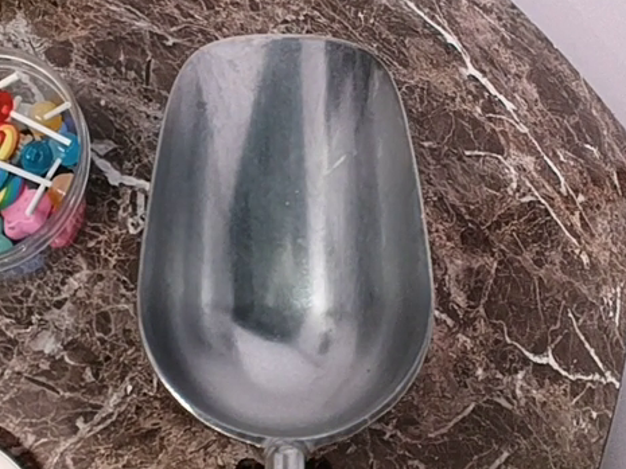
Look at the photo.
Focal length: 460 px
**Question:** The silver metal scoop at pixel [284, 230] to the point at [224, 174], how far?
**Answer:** 2.5 centimetres.

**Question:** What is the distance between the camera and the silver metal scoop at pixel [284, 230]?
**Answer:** 13.7 centimetres.

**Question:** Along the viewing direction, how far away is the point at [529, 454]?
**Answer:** 28.4 centimetres.

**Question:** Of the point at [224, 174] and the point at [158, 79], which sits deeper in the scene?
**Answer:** The point at [158, 79].

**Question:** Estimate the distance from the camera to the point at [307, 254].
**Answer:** 13.7 centimetres.

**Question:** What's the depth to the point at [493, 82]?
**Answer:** 34.7 centimetres.

